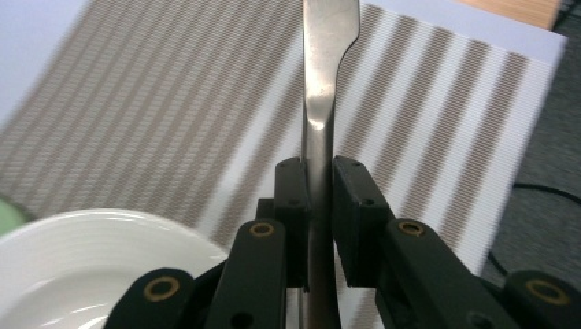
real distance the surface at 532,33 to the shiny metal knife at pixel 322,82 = 16.2 cm
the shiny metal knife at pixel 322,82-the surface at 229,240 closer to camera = The shiny metal knife at pixel 322,82
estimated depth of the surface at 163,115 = 19.1 cm
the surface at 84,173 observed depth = 18.8 cm
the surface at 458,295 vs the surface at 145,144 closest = The surface at 458,295
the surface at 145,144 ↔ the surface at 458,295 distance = 18.6 cm
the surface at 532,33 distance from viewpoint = 18.3 cm
